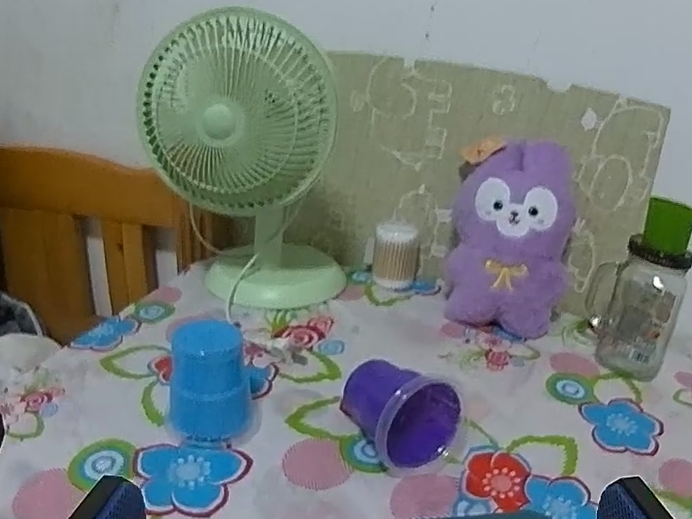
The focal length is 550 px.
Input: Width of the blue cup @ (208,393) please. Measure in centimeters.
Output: Probably around 5.9 centimeters.
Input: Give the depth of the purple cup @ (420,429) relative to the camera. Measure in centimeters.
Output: The purple cup @ (420,429) sits about 40.8 centimeters away.
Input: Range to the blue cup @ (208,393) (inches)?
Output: 15.0 inches.
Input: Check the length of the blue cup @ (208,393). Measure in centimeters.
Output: My estimate is 9.2 centimeters.
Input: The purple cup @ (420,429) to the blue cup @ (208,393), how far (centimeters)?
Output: 16.0 centimeters or so.
